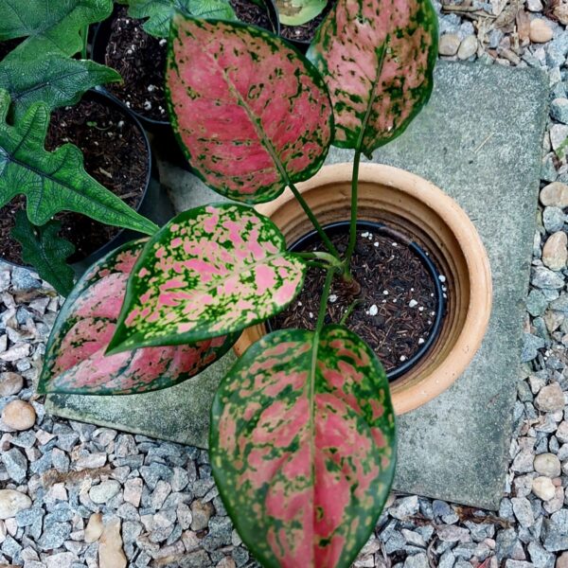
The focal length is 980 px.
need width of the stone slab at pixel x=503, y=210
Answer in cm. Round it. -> about 37 centimeters
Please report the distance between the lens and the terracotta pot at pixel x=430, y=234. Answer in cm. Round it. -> about 77 centimeters
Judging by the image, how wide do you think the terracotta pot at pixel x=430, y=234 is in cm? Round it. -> about 20 centimeters
